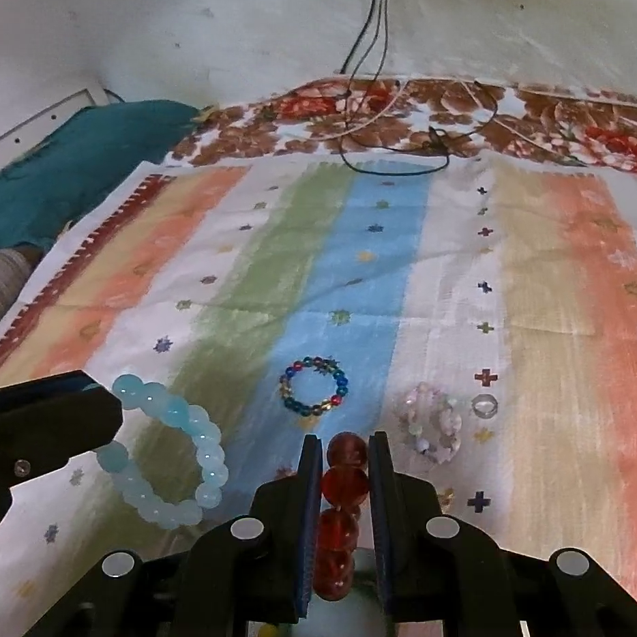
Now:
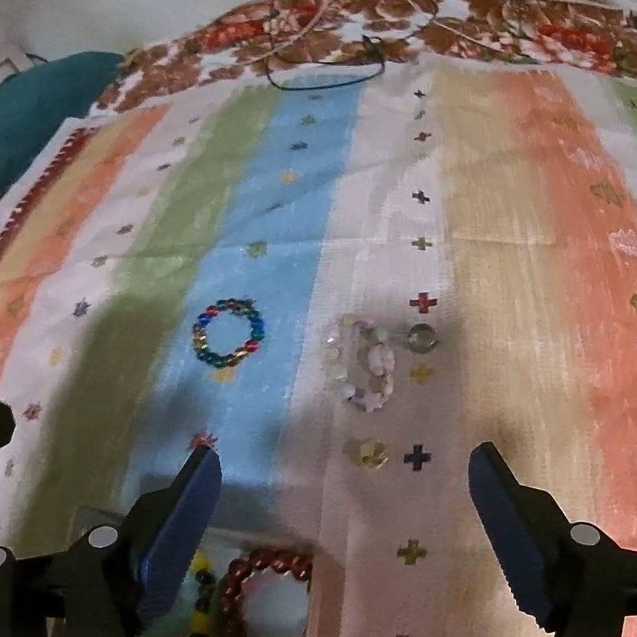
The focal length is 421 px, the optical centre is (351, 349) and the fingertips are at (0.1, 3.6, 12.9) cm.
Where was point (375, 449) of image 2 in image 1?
[445, 491]
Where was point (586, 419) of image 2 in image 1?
[615, 480]
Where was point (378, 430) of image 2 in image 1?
[447, 478]
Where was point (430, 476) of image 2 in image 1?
[489, 517]
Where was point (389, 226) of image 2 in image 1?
[457, 311]
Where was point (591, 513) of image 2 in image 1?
[618, 557]
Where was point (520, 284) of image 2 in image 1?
[565, 367]
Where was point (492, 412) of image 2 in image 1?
[539, 471]
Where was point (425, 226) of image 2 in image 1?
[488, 312]
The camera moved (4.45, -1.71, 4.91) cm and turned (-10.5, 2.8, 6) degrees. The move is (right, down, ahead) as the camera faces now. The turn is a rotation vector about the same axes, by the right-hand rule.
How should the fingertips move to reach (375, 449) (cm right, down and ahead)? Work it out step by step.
In image 1: (445, 491)
Lens distortion: too large to triangulate
Depth ≈ 24.8 cm
Right of the camera = (x − centre x) × depth ÷ focal length = (375 − 351) × 24.8 ÷ 421 = 1.4 cm
Down from the camera = (y − centre y) × depth ÷ focal length = (449 − 349) × 24.8 ÷ 421 = 5.9 cm
Offset = (right, down, depth) − fingertips = (1.4, 5.9, 24.8) − (0.1, 3.6, 12.9) = (1.3, 2.3, 11.9) cm
Would closing now pinch that exact spot? no
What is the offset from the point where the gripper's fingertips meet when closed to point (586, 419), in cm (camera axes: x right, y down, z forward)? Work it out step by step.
In image 1: (615, 480)
Lens distortion: too large to triangulate
Depth ≈ 23.6 cm
Right of the camera ≈ 15.1 cm
Down from the camera ≈ 4.5 cm
Offset = (right, down, depth) − fingertips = (15.1, 4.5, 23.6) − (0.1, 3.6, 12.9) = (15.0, 0.9, 10.7) cm
Would closing now pinch that exact spot? no
